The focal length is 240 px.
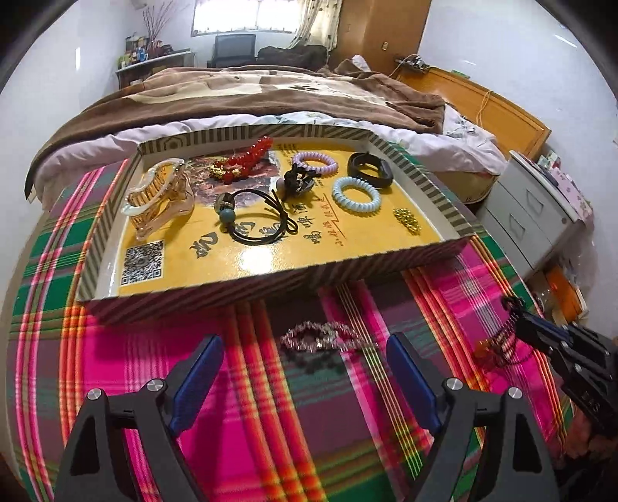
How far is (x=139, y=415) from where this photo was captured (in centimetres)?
5.2

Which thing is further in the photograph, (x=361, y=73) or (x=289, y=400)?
(x=361, y=73)

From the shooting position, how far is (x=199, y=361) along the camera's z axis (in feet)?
0.291

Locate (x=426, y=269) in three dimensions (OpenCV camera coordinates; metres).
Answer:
(0.108, -0.001, 0.196)

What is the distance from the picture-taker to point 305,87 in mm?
881

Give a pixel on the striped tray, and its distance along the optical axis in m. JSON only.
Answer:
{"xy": [270, 278], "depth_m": 0.131}

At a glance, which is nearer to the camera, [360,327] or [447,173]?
[360,327]

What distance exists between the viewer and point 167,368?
116 millimetres

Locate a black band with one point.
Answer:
(369, 170)

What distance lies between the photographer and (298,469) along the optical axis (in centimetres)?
9.5

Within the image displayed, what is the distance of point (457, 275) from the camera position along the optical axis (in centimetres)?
19.8

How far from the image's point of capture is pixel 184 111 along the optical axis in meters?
0.475

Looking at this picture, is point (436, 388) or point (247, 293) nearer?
point (436, 388)

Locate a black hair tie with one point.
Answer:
[251, 220]

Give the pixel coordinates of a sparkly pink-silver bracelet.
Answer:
[321,338]

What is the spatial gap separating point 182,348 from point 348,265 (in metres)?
0.116

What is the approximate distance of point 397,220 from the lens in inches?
8.97

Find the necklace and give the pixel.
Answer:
[498,344]

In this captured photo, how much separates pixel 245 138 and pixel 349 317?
0.255 metres

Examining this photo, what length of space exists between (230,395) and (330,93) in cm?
115.8

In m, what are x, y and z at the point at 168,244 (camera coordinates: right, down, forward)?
(-0.111, -0.021, 0.166)

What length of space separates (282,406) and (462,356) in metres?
0.139
